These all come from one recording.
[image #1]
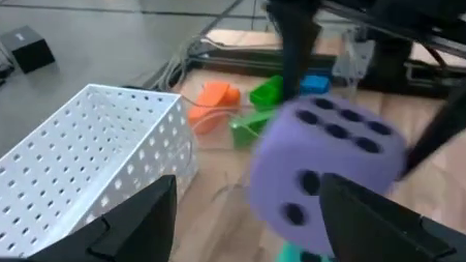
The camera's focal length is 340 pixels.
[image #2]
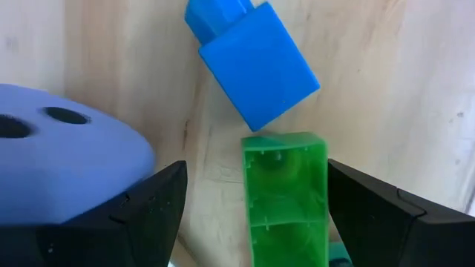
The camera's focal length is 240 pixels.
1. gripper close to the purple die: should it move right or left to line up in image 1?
right
